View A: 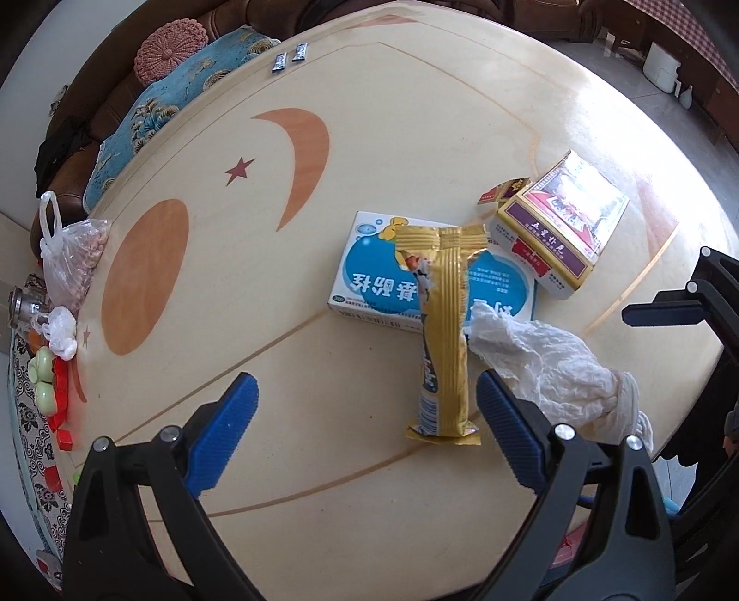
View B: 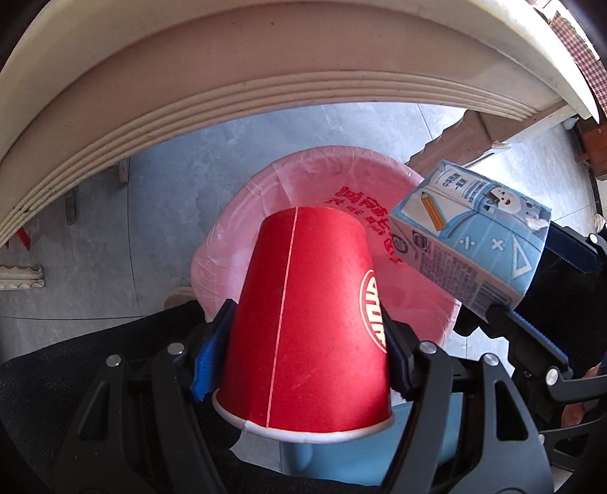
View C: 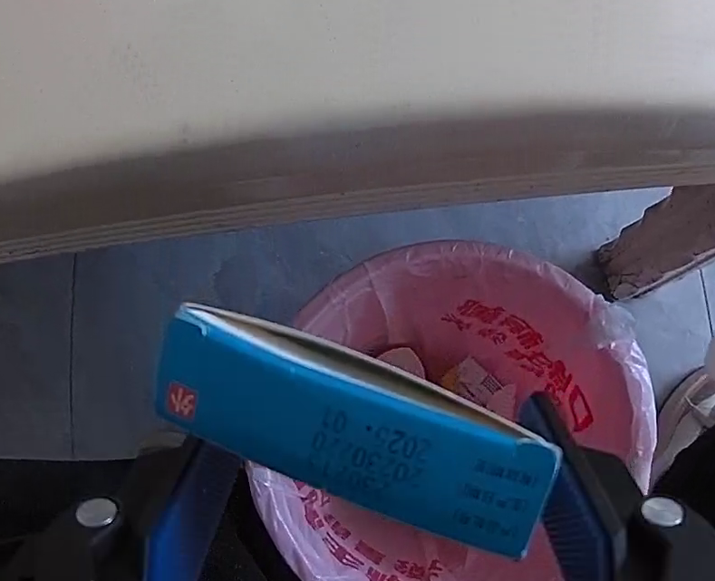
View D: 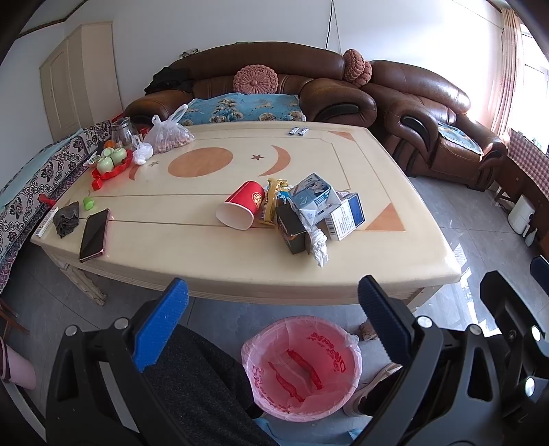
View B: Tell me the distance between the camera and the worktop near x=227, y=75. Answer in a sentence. The worktop near x=227, y=75 sits 82 mm from the camera.
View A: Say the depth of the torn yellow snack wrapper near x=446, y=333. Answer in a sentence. Seen from the camera, the torn yellow snack wrapper near x=446, y=333 lies at a depth of 110 mm.
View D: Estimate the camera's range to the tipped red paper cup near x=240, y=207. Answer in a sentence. From the lens, the tipped red paper cup near x=240, y=207 is about 360 mm away.
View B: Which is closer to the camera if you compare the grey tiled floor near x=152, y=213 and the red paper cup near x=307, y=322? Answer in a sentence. Depth-wise, of the grey tiled floor near x=152, y=213 and the red paper cup near x=307, y=322, the nearer is the red paper cup.
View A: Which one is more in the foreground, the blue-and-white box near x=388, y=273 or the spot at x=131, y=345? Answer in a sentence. Between the spot at x=131, y=345 and the blue-and-white box near x=388, y=273, the nearer to the camera turns out to be the blue-and-white box near x=388, y=273.
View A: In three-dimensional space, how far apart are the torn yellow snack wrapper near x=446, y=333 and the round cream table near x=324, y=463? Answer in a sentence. The vector from the torn yellow snack wrapper near x=446, y=333 to the round cream table near x=324, y=463 has a length of 113 mm.
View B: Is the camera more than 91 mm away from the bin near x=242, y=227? yep
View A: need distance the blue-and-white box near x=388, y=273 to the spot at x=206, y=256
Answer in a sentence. The Euclidean distance from the blue-and-white box near x=388, y=273 to the spot at x=206, y=256 measures 175 mm.
